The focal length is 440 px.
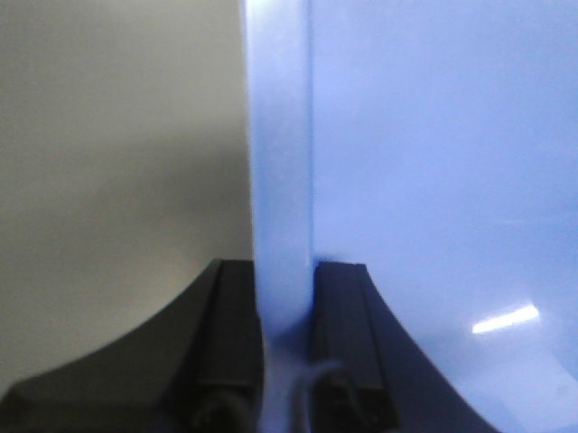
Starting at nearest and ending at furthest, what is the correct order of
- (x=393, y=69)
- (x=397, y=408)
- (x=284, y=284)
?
1. (x=397, y=408)
2. (x=284, y=284)
3. (x=393, y=69)

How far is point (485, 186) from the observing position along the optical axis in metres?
0.15

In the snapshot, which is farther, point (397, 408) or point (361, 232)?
point (361, 232)

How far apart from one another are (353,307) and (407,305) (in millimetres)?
75

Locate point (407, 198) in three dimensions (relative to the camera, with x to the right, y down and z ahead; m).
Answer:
(0.043, 0.000, 0.147)

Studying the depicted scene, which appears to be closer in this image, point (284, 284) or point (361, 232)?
point (284, 284)

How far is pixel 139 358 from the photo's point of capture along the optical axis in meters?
0.07

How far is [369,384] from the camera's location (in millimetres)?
69

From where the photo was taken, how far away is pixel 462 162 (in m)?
0.15

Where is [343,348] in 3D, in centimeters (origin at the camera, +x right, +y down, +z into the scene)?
(1.1, 2.6, 7.8)

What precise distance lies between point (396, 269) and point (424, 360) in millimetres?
77

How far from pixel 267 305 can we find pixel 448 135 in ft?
0.28

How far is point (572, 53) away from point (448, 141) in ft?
0.14

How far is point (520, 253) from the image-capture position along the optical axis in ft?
0.50

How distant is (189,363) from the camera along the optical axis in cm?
7.0

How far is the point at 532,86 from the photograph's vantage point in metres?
0.14

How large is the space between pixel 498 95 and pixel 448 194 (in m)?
0.03

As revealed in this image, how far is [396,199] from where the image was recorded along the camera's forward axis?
0.15m

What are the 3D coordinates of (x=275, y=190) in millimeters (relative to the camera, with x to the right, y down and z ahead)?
(-1, -1, 88)

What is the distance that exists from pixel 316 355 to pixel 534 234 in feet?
0.35

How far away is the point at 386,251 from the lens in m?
0.15

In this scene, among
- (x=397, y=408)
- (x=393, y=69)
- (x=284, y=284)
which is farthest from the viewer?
(x=393, y=69)

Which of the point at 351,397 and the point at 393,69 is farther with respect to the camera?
the point at 393,69
